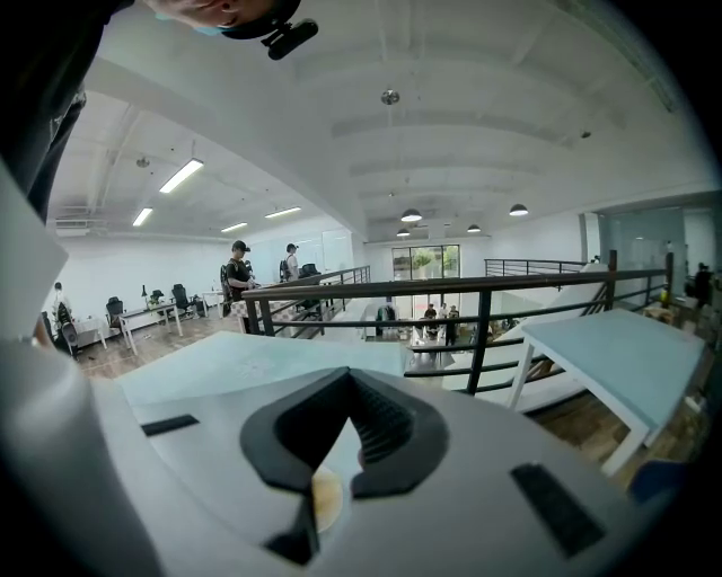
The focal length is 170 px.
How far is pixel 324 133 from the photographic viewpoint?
2189 millimetres

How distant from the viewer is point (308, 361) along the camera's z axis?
657 millimetres

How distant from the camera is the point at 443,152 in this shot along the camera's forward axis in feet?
9.272

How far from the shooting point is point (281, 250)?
4.576m

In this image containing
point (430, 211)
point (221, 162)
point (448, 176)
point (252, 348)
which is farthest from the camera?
point (430, 211)

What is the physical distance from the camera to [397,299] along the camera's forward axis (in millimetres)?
6481

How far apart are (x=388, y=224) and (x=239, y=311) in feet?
17.890

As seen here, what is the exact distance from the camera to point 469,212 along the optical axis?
5.142 m

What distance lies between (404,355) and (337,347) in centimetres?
29.8

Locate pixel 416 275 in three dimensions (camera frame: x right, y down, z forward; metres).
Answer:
(2.411, -0.460, 6.144)

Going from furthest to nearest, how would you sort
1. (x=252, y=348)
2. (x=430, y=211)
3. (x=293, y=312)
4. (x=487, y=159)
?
(x=430, y=211) > (x=487, y=159) > (x=293, y=312) > (x=252, y=348)

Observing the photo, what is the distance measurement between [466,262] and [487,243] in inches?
45.34

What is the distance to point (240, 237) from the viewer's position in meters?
4.722

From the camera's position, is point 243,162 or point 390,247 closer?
point 243,162

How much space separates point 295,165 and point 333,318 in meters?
2.352

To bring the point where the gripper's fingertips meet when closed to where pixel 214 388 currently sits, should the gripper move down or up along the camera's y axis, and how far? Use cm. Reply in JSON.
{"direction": "down", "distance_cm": 29.8}

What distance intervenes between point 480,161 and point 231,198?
628.7 centimetres

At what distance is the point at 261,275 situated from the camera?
15.146 ft

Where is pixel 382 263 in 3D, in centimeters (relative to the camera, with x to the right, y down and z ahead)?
(112.8, -91.3, 620.1)

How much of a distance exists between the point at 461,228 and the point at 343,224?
4619 mm

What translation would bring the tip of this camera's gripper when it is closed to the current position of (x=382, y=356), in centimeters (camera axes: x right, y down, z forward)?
(13.0, 22.5, 54.6)

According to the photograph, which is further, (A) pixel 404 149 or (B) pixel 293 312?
(A) pixel 404 149

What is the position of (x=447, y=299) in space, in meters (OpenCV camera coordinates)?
(3.774, 0.456, 6.267)

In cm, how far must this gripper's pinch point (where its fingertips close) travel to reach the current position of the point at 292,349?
74.4

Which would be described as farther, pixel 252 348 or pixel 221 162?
pixel 221 162

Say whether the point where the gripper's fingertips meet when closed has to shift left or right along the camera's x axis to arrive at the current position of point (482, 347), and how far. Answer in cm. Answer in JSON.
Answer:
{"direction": "right", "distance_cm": 76.7}

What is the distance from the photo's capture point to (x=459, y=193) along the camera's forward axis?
4.393 meters
